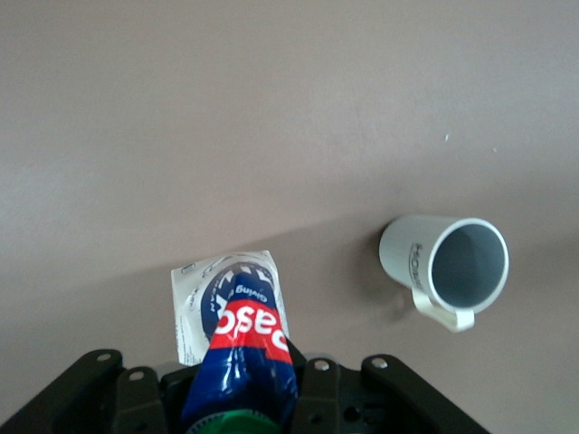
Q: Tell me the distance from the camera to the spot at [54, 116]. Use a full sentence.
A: From where the picture was taken, the spot at [54, 116] is about 0.303m away.
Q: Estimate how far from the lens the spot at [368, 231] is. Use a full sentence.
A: Seen from the camera, the spot at [368, 231] lies at a depth of 0.379m.
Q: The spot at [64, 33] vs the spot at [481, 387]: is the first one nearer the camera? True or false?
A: True
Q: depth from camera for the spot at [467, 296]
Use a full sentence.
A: The spot at [467, 296] has a depth from the camera of 0.327m.
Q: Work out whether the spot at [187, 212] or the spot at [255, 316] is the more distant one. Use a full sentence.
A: Between the spot at [187, 212] and the spot at [255, 316], the object deeper in the scene is the spot at [187, 212].
